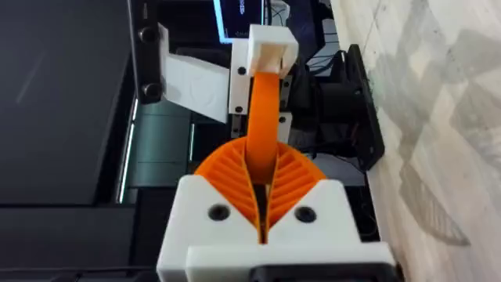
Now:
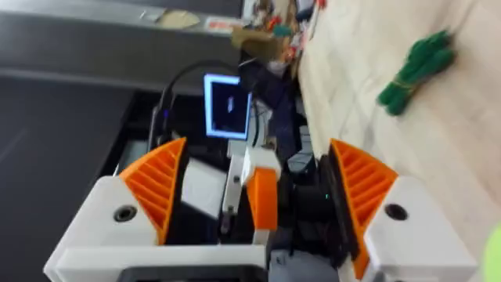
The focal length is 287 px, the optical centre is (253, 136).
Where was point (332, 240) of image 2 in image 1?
[361, 143]
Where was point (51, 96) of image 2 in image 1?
[53, 15]
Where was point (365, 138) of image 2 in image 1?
[414, 6]
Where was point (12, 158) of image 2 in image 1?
[33, 84]
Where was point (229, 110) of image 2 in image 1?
[242, 13]
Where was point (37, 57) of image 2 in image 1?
out of view
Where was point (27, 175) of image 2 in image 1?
[52, 100]
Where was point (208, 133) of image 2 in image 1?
[222, 41]
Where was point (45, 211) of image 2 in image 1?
[76, 132]
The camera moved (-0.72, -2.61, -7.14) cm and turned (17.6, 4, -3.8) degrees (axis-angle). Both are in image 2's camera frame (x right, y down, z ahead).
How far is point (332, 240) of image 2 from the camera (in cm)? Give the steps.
In image 1: (361, 143)
Lens distortion: small
Corrected for the turn = (361, 143) rotated by (-17.6, -4, 3.8) degrees = (341, 240)
Shift in x = 341 - 332 = 9 px, too small to triangulate
Estimated depth ~ 48.0 cm
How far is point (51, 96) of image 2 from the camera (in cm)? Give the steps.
In image 1: (53, 15)
Lens distortion: small
Corrected for the turn = (53, 15) rotated by (-17.6, -4, 3.8) degrees = (46, 93)
Shift in x = 46 - 51 = -5 px, too small to triangulate
Estimated depth ~ 319.9 cm
